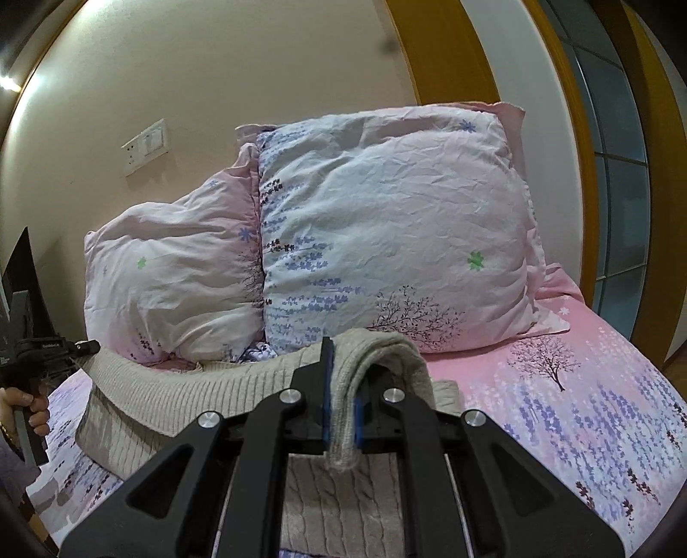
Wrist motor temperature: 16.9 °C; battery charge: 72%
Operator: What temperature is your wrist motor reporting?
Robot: My wrist motor is reporting 16.9 °C.
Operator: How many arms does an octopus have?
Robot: An octopus has eight arms.
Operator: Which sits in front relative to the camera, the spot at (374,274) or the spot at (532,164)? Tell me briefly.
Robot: The spot at (374,274), it seems.
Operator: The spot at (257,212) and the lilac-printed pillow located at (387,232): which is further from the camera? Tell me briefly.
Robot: The spot at (257,212) is more distant.
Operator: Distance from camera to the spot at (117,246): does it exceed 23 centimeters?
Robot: yes
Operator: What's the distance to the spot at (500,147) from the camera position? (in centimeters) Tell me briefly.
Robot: That's 30.2 centimeters.
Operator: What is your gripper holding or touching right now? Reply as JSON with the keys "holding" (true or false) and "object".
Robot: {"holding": true, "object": "beige knitted fabric"}
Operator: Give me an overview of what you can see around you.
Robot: I see a bed with a pink and white sheet printed with trees and blossoms, and two matching pillows leaning against a beige wall. A beige cable-knit item is stretched between my gripper and another gripper held by a person's hand at the left. There is a white switch panel on the wall and a wood-framed glass panel on the right.
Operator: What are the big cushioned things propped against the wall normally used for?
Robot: They are pillows, normally used to support the head while sleeping or resting.
